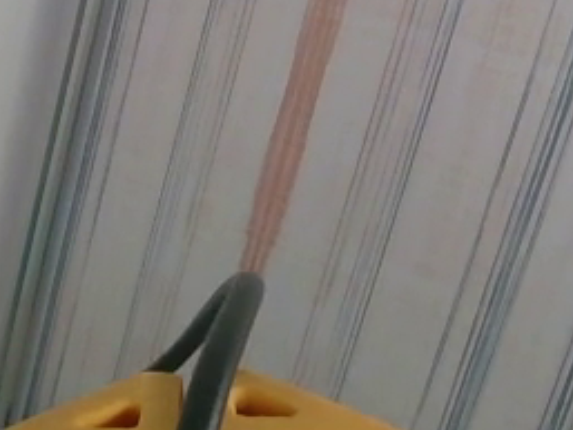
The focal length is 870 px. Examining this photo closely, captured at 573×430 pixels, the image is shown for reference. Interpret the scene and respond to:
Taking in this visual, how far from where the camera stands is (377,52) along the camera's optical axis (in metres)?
0.795

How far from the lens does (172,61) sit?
883 mm

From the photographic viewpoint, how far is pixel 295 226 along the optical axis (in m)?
0.858

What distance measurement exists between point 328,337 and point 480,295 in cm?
15.1

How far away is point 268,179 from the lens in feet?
2.824

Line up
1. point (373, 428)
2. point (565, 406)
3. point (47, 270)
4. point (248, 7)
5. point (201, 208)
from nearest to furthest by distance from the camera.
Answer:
1. point (373, 428)
2. point (565, 406)
3. point (248, 7)
4. point (201, 208)
5. point (47, 270)

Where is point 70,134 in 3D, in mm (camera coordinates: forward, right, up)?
(941, -239, 88)

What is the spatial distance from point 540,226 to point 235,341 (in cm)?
71.1

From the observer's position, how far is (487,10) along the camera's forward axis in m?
0.750

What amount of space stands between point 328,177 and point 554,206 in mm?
198

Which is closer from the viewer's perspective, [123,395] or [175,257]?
[123,395]

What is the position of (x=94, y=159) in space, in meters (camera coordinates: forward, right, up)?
(0.943, -0.211, 0.061)

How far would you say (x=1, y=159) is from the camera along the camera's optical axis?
957 mm

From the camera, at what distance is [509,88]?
75.4 centimetres

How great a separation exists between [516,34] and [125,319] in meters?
0.502

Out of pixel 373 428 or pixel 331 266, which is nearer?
pixel 373 428

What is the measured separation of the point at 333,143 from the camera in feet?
2.713

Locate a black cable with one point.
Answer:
[219,328]
